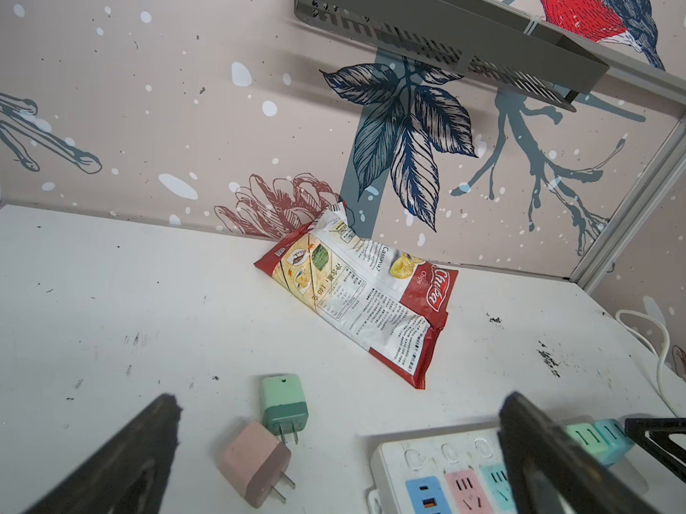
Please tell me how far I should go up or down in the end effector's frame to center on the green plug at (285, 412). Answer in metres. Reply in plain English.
It's 0.203 meters down.

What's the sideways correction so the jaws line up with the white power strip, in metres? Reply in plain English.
Close to 0.098 meters to the right.

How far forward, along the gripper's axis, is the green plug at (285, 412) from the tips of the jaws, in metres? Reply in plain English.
0.142 meters or so.

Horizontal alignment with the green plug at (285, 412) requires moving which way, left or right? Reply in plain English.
Left!

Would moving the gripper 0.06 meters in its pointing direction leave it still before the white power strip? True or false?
true

